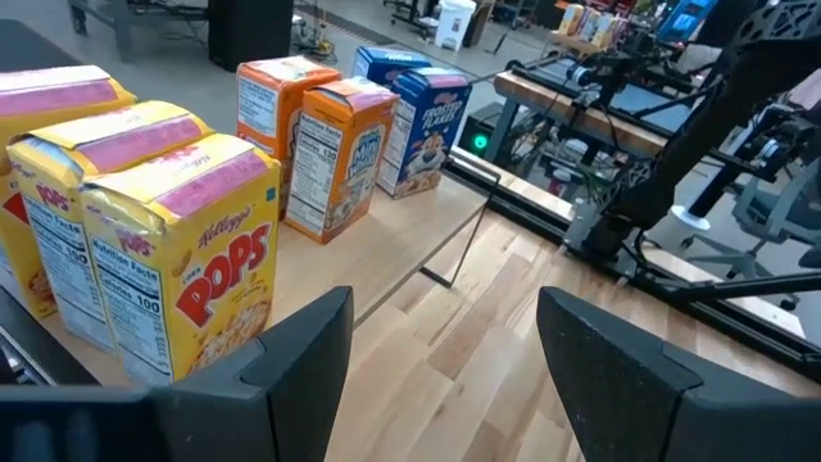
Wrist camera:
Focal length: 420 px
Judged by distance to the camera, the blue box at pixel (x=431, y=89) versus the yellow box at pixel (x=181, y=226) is farther.
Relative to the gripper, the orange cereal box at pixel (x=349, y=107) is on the left.
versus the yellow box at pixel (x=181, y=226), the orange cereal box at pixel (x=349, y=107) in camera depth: farther
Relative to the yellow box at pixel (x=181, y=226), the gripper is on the right.
